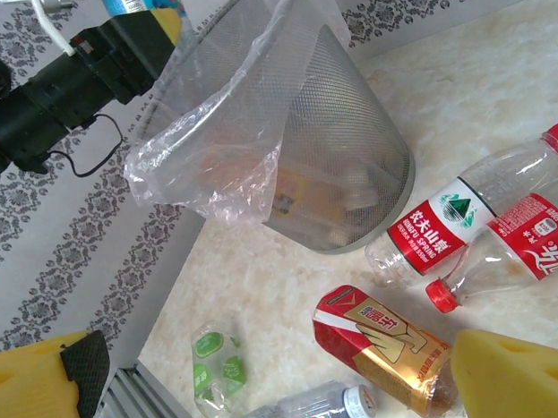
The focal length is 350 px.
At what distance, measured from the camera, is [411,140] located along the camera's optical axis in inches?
19.85

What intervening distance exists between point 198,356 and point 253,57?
16.12 inches

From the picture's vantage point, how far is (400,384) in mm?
291

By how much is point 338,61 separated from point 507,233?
22.3 cm

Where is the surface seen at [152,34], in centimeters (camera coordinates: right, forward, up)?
(-11.1, 30.8, 15.3)

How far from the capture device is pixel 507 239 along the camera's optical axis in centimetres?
29.0

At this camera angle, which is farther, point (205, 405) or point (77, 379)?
point (205, 405)

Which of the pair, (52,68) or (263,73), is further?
(52,68)

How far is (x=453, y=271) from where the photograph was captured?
329 mm

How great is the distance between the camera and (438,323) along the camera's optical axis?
353 mm

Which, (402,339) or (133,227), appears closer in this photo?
(402,339)

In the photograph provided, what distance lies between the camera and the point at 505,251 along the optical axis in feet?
0.952

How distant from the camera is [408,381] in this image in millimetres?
286

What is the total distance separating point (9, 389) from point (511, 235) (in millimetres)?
331

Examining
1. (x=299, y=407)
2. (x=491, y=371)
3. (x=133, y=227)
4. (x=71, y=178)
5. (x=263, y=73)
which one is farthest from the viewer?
(x=133, y=227)

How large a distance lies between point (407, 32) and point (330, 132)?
369mm

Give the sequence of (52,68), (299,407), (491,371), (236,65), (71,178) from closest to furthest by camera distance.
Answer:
(491,371) < (52,68) < (299,407) < (236,65) < (71,178)

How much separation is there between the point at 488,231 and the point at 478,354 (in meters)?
0.265

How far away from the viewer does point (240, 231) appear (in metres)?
0.703

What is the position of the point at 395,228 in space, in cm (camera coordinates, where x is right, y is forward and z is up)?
(12.3, 37.2, -2.1)

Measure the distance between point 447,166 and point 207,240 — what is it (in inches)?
20.33

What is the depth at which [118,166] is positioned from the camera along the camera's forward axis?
0.771 meters

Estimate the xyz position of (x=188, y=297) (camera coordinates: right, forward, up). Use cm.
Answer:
(-18.5, 71.5, -18.1)
